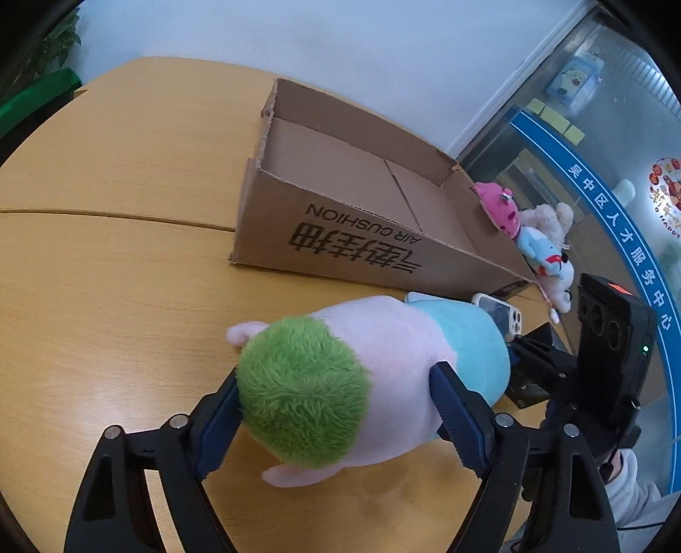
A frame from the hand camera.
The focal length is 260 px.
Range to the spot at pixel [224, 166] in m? 0.26 m.
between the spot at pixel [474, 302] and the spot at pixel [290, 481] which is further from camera The spot at pixel [474, 302].
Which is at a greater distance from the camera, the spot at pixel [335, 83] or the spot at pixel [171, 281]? The spot at pixel [335, 83].
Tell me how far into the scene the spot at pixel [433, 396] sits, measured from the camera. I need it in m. 0.11 m.
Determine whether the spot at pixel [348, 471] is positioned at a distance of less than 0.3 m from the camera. Yes.
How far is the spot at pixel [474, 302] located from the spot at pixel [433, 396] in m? 0.24 m.
